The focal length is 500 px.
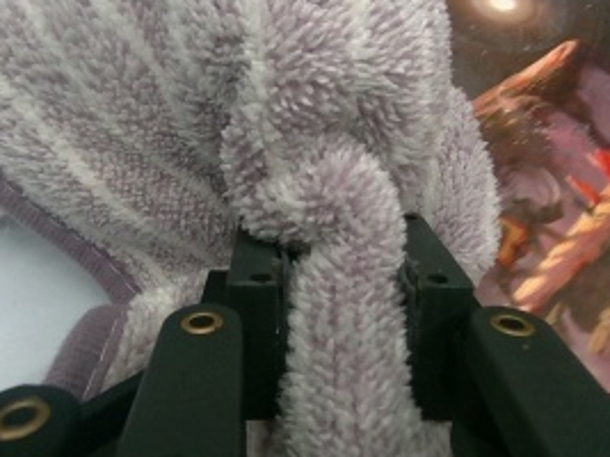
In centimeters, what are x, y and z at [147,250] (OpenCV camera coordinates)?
(-3.1, 0.4, 9.6)

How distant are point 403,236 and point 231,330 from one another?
32 millimetres

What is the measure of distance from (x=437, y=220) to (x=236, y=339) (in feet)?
0.170

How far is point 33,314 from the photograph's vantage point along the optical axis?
0.120 metres

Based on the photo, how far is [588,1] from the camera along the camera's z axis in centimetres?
17.5

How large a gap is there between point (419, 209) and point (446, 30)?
31 mm

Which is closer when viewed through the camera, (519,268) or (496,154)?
(519,268)

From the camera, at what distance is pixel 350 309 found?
7.4cm

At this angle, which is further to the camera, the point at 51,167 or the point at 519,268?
the point at 519,268

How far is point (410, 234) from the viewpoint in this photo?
3.39 inches

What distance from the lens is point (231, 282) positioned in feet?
0.239

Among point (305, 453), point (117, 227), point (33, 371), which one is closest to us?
point (305, 453)

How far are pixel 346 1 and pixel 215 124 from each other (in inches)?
1.11

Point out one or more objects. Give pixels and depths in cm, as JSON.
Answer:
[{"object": "striped towel", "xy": [172, 115], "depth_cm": 8.4}]

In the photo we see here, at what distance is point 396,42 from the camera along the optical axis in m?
0.076

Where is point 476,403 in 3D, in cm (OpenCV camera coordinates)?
(2.3, 2.4, 6.9)

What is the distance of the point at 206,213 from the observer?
0.302ft

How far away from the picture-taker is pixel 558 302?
120 mm
